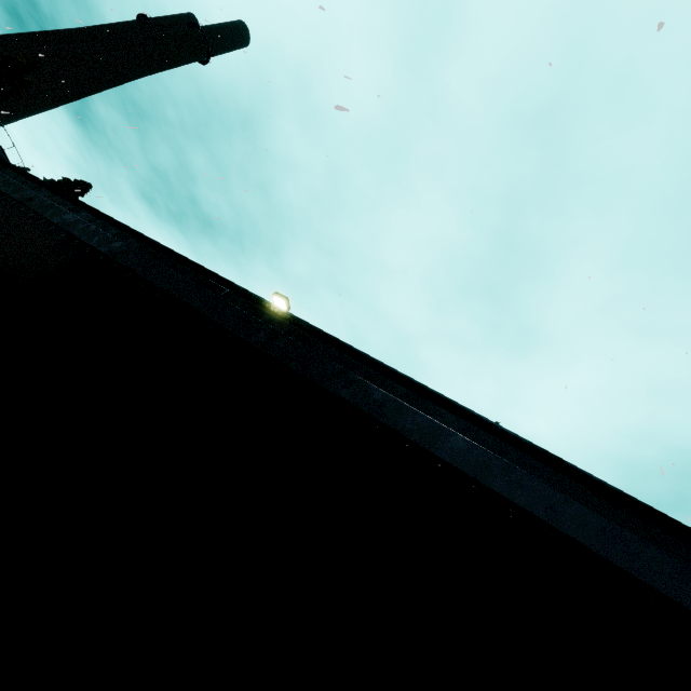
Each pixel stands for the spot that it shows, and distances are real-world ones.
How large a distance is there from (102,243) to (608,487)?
2.26 m

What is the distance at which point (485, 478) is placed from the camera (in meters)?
0.99

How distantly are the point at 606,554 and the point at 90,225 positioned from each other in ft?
8.13

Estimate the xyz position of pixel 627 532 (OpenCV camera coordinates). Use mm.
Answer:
(735, 488, 900)

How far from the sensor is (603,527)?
2.98 ft

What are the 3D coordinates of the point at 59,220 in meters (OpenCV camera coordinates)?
(-1.51, -0.66, 1.82)

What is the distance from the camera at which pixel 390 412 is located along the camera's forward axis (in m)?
1.12

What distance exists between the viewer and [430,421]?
3.60 feet

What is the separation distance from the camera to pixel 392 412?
112 cm

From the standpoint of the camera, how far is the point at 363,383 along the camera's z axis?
1187 millimetres

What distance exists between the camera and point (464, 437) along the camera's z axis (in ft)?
3.49

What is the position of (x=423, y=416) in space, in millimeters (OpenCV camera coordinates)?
(251, 227, 1109)

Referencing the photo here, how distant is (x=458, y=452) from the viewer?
103 cm

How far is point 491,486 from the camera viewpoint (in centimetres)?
97

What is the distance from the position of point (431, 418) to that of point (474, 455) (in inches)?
6.4
